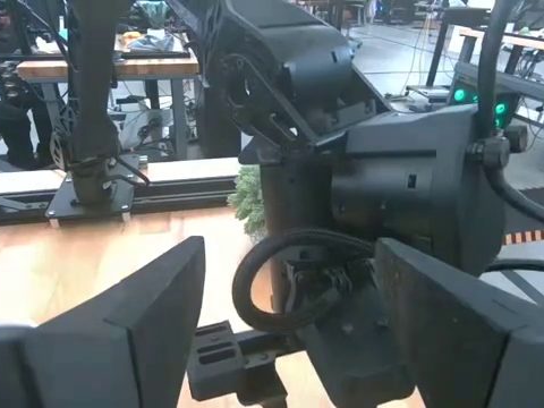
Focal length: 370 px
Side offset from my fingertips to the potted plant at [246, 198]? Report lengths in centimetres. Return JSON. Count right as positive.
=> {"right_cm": -2}
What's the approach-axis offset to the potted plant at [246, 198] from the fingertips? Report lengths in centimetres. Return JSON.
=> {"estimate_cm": 34}
